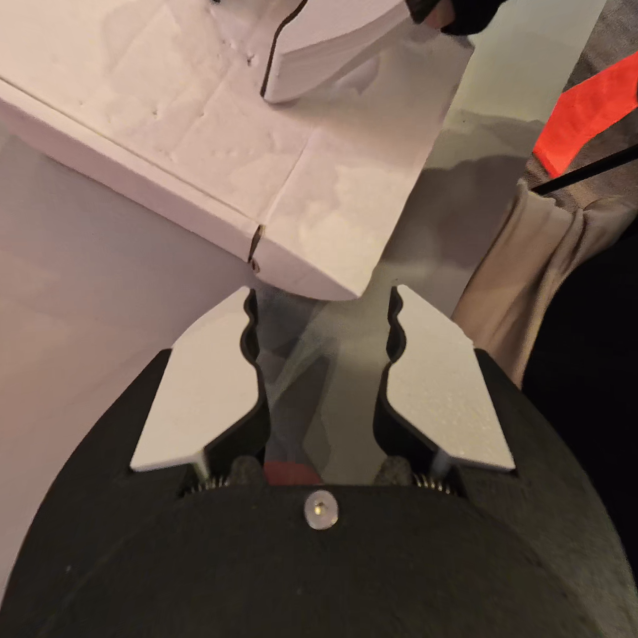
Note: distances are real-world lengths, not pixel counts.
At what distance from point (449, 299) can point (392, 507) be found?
0.565 ft

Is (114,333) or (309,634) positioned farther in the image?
(114,333)

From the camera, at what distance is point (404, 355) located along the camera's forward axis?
0.086 m

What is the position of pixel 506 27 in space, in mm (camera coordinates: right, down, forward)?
(149, -231, 217)

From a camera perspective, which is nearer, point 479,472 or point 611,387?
point 479,472

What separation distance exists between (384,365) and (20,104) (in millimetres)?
188

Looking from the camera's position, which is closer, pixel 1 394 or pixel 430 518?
pixel 430 518

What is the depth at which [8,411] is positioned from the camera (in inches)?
5.05

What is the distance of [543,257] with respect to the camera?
0.234 meters

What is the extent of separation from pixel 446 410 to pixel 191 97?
0.133 meters

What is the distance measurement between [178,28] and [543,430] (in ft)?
0.558

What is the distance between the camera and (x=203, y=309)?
0.152m

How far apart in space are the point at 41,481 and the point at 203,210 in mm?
140

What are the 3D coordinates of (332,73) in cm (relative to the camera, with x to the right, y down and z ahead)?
(0.5, -8.3, 9.4)

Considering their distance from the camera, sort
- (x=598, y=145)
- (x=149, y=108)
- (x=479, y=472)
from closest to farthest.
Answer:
1. (x=479, y=472)
2. (x=149, y=108)
3. (x=598, y=145)

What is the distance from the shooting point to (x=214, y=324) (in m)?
0.100

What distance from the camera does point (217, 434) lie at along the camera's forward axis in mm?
66

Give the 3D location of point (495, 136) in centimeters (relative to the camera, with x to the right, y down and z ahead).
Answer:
(13.5, -13.9, 21.1)

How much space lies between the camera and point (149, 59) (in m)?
0.099

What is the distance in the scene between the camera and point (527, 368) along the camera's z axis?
202mm

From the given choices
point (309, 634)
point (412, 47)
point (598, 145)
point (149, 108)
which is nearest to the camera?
point (309, 634)

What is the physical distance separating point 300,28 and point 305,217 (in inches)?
2.21

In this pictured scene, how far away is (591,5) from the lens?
24.6cm
